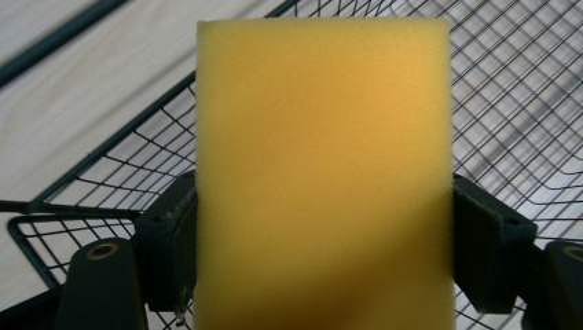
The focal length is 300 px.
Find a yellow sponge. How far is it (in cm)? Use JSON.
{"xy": [325, 116], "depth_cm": 7.2}
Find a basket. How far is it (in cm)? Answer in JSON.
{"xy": [517, 37], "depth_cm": 18.7}
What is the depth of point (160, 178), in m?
0.174
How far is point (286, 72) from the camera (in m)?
0.072
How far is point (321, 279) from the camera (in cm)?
7.3
